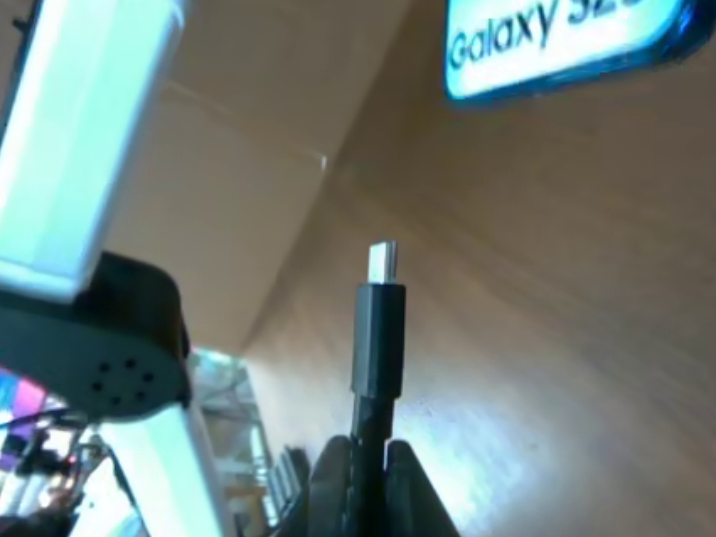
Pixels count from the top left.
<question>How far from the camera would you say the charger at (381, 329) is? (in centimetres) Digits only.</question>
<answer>9.3</answer>
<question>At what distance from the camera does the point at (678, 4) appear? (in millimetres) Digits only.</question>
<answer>77</answer>
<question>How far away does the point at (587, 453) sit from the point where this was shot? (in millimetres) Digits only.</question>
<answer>362</answer>
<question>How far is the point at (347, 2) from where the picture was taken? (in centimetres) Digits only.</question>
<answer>86.4</answer>
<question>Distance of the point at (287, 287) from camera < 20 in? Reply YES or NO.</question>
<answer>NO</answer>
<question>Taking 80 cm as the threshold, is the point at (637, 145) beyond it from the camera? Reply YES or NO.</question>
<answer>NO</answer>
